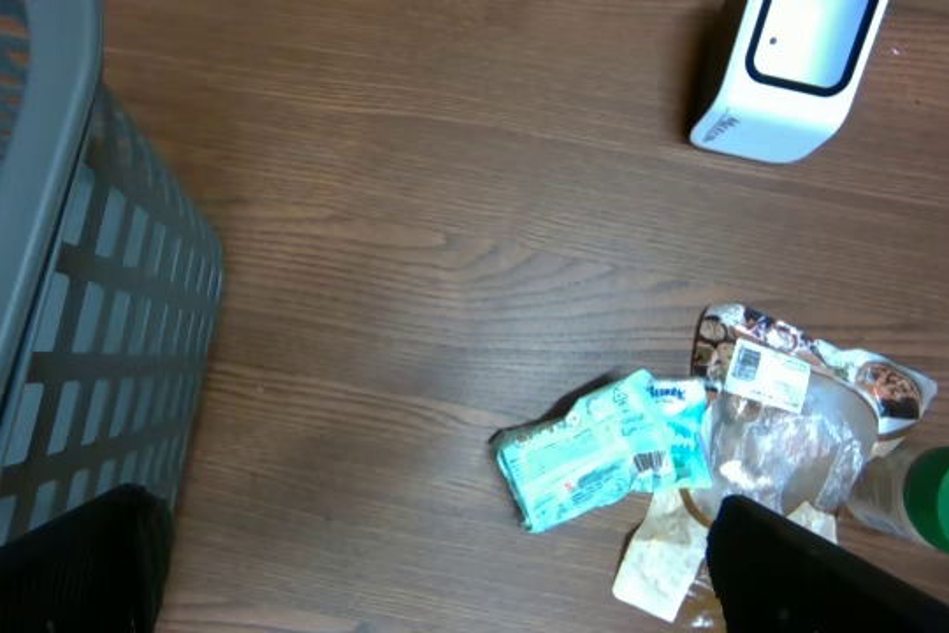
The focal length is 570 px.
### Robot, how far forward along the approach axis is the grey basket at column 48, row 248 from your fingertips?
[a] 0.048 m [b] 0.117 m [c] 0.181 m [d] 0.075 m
d

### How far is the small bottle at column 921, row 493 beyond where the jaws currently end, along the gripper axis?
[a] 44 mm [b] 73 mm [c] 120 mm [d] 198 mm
d

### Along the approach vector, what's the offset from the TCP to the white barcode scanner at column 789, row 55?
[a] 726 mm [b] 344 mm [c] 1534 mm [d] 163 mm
b

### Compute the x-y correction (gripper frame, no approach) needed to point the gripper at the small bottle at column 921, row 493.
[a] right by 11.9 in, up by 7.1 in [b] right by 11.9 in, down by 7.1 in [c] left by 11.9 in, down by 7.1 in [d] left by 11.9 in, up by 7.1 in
b

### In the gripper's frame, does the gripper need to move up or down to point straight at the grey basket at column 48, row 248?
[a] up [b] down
a

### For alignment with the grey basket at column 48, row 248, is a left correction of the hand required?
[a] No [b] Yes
b

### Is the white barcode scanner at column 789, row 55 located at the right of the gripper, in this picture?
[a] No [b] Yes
b

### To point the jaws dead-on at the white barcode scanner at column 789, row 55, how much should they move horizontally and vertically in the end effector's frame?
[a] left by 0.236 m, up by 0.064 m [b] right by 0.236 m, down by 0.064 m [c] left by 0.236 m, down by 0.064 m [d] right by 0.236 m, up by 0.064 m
d

